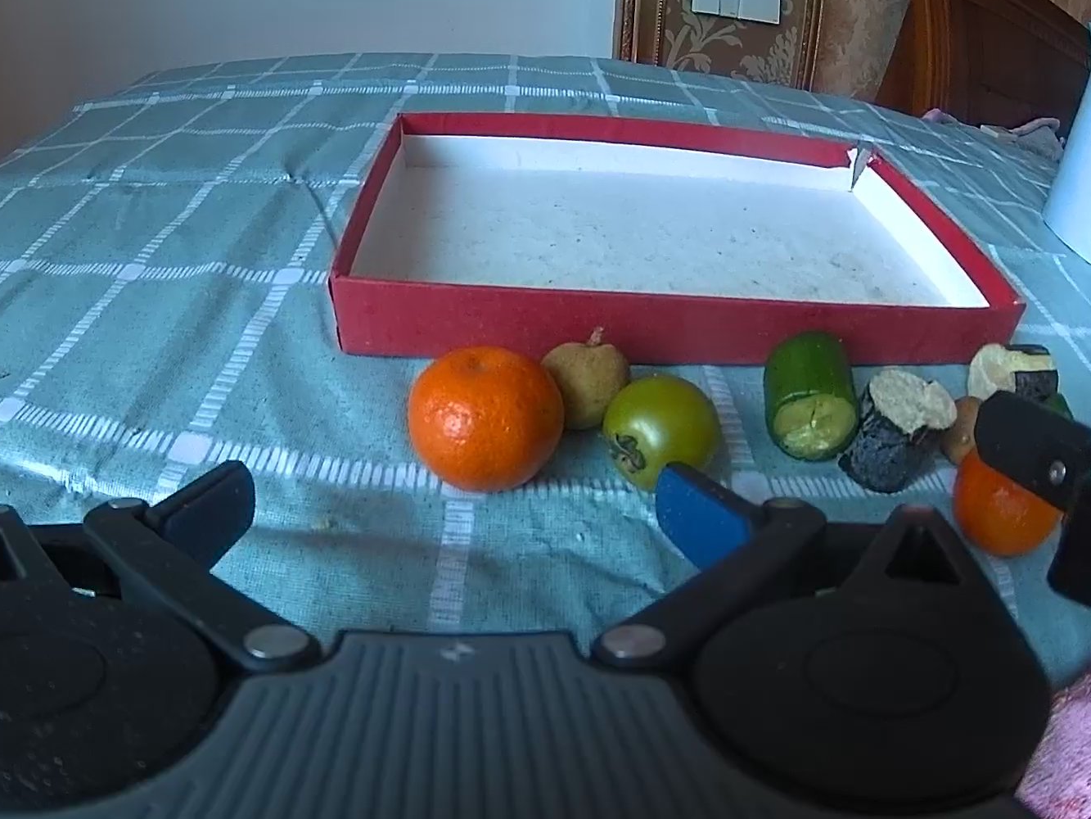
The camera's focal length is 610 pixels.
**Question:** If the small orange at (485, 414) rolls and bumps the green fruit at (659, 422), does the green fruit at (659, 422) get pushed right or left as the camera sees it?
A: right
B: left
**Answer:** A: right

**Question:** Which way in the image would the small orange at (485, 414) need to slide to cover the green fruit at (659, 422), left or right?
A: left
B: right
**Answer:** B: right

